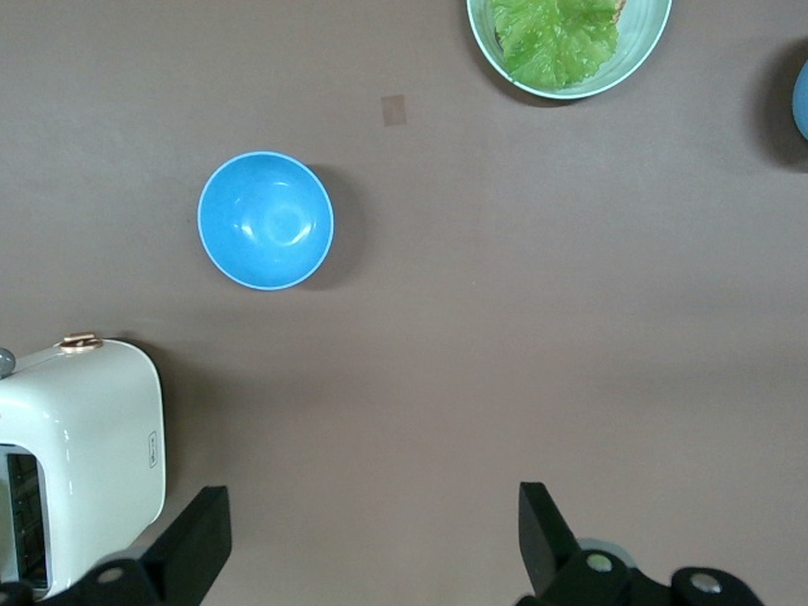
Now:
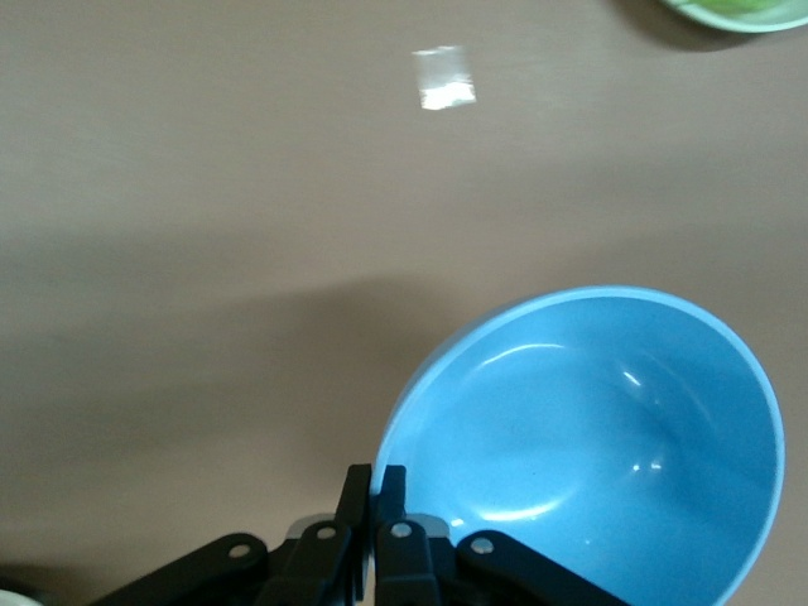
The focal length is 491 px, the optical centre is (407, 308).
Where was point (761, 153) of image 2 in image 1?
[580, 165]
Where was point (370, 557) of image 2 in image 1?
on the gripper
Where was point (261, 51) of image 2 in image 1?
[304, 88]
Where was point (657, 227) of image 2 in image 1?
[513, 201]
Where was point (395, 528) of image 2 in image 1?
on the gripper
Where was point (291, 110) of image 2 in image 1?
[314, 118]
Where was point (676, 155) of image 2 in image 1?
[524, 160]
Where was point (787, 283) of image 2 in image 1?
[601, 247]
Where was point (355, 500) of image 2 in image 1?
on the gripper
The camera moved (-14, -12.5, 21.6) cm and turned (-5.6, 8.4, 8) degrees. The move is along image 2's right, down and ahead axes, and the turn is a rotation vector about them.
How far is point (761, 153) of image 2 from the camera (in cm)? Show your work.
Same point in image 1: (580, 165)
Lens distortion: small
Corrected for the turn = (580, 165) rotated by (5.6, -8.4, -8) degrees = (483, 100)
Disparity in x = 483 - 761 = -278 px
Pixels from centre = 483 - 407 = 76 px
Depth = (focal length · move right - pixels from centre · move ahead) / disparity = (491 · (-14) - 76 · 21.6) / (-278) = (-6874 - 1641.6) / (-278) = -8515.6 / (-278) = 30.6 cm
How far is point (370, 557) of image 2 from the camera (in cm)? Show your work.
Same point in image 1: it moves with the camera, so can't triangulate
Depth by eye ≈ 14.0 cm
